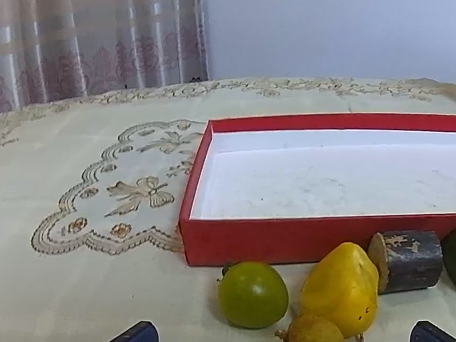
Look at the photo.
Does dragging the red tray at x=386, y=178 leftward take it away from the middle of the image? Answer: no
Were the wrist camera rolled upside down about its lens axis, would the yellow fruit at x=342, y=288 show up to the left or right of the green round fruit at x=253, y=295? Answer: left
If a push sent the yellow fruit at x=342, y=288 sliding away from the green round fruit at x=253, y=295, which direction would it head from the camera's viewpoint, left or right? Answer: right
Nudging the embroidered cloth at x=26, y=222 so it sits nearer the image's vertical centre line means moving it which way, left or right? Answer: right
